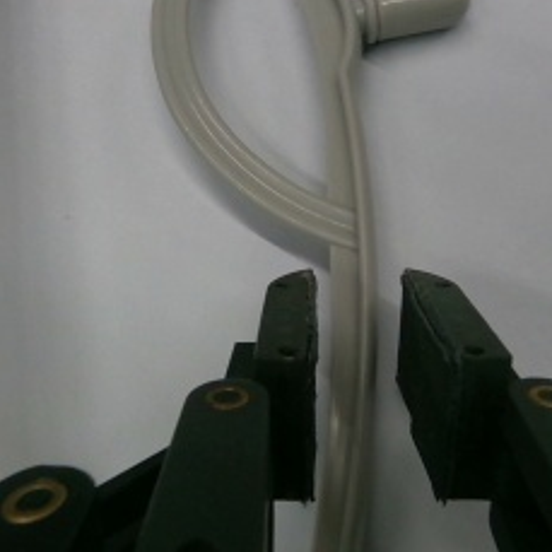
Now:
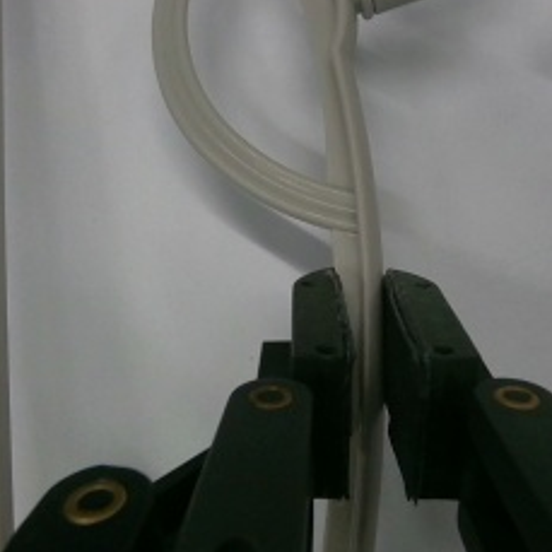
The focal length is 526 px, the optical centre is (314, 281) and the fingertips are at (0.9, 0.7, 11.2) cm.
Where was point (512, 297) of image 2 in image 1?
[525, 301]
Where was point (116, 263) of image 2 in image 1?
[94, 265]
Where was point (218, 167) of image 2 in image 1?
[216, 171]
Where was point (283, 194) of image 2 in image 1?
[285, 205]
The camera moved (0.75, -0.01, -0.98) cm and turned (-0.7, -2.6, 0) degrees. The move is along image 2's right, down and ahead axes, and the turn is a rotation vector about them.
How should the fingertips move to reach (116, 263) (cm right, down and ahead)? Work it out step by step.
Match in image 1: (94, 265)
Lens distortion: small
Corrected for the turn = (94, 265) rotated by (0.7, 2.6, 0) degrees = (121, 259)
Disparity in x = 121 - 116 = 5 px, too small to triangulate
Depth by eye: about 14.1 cm
Right of the camera = (x - centre x) * depth / focal length = (116 - 314) * 14.1 / 526 = -5.3 cm
Down from the camera = (y - centre y) * depth / focal length = (263 - 281) * 14.1 / 526 = -0.5 cm
Offset = (right, down, depth) - fingertips = (-5.3, -0.5, 14.1) - (0.9, 0.7, 11.2) = (-6.2, -1.2, 2.9) cm
Would the fingertips close on that exact spot? no
